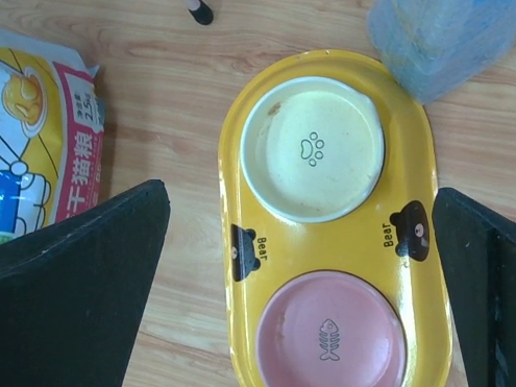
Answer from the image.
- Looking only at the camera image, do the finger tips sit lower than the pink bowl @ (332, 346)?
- No.
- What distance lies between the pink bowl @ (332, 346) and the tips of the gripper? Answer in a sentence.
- The Euclidean distance from the gripper fingertips to the pink bowl is 0.305 metres.
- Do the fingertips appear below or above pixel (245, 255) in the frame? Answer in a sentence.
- The fingertips appear above pixel (245, 255) in the frame.
